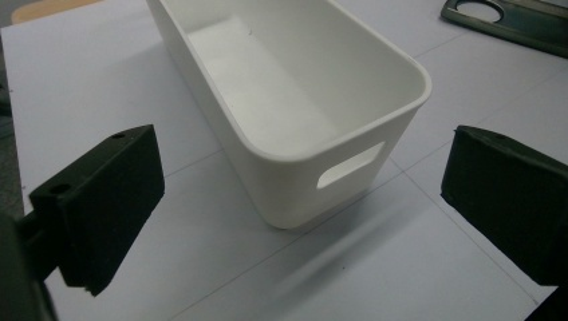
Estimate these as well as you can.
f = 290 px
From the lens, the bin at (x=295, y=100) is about 25.9 cm away.
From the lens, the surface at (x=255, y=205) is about 20.7 cm away.
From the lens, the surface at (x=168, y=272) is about 18.3 cm away.
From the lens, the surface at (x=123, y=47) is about 31.2 cm away.
